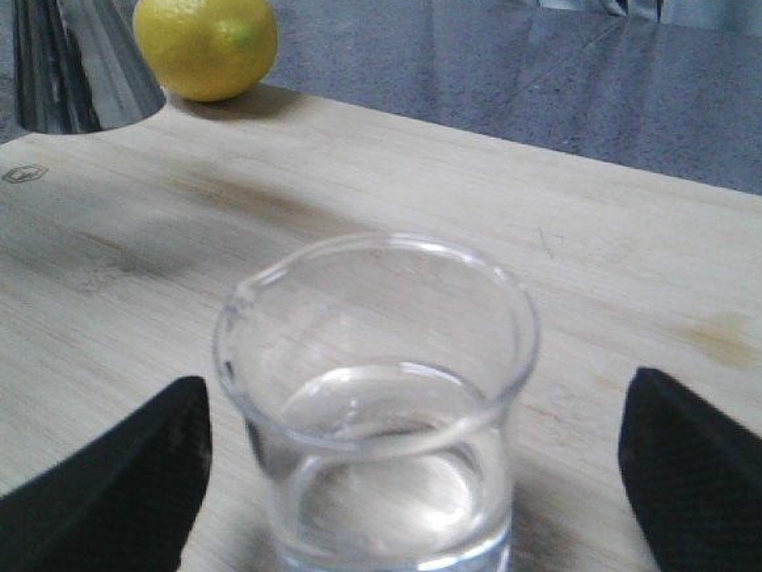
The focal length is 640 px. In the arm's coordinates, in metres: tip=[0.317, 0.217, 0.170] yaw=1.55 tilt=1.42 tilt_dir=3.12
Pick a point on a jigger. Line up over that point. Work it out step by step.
Jigger: at (83, 76)
Going straight down, the gripper lands at: (432, 525)
Offset right in the picture ≈ -0.094 m
Offset up in the picture ≈ 0.098 m
Picture right, in the arm's axes = (cos(yaw), sin(yaw)) = (cos(1.55), sin(1.55)) = (0.021, 1.000)
Picture up, in the arm's axes = (-sin(yaw), cos(yaw)) = (-1.000, 0.021)
Move = offset right · picture right + offset up · picture up = -0.094 · (0.021, 1.000) + 0.098 · (-1.000, 0.021) = (-0.100, -0.092) m
Goal = tip + move = (0.317, 0.217) + (-0.100, -0.092) = (0.217, 0.125) m
Distance to move = √((-0.100)² + (-0.092)²) = 0.136 m
Lined up already (within 0.02 m)? 0.136 ≥ 0.02, so no
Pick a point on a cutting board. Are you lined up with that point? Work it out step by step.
Cutting board: at (133, 224)
Going straight down, the gripper lands at: (432, 525)
Offset right in the picture ≈ -0.105 m
Offset up in the picture ≈ 0.122 m
Picture right, in the arm's axes = (cos(yaw), sin(yaw)) = (cos(1.55), sin(1.55)) = (0.021, 1.000)
Picture up, in the arm's axes = (-sin(yaw), cos(yaw)) = (-1.000, 0.021)
Move = offset right · picture right + offset up · picture up = -0.105 · (0.021, 1.000) + 0.122 · (-1.000, 0.021) = (-0.124, -0.102) m
Goal = tip + move = (0.317, 0.217) + (-0.124, -0.102) = (0.193, 0.115) m
Distance to move = √((-0.124)² + (-0.102)²) = 0.161 m
Lined up (within 0.02 m)? 0.161 ≥ 0.02, so no
